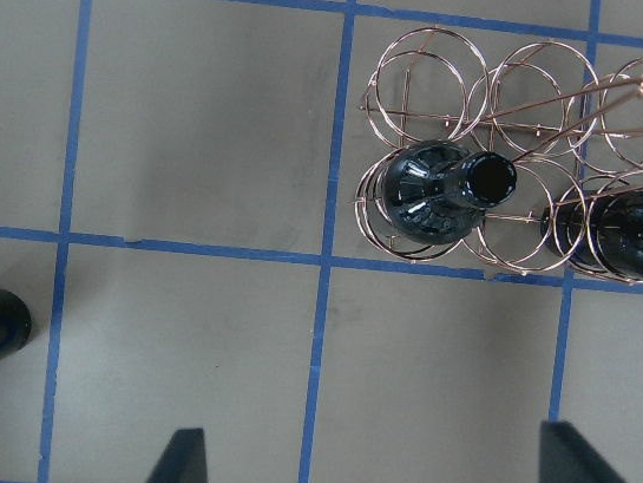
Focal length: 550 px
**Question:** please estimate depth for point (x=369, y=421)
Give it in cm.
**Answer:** 53.3 cm.

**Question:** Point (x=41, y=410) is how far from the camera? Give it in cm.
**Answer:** 52.0 cm.

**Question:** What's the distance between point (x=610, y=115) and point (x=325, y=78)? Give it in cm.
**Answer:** 28.1 cm.

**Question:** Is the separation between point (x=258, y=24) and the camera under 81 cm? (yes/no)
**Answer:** Yes.

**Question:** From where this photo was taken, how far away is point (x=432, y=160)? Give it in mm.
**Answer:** 357 mm.

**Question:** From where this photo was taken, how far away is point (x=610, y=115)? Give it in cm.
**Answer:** 53.1 cm.

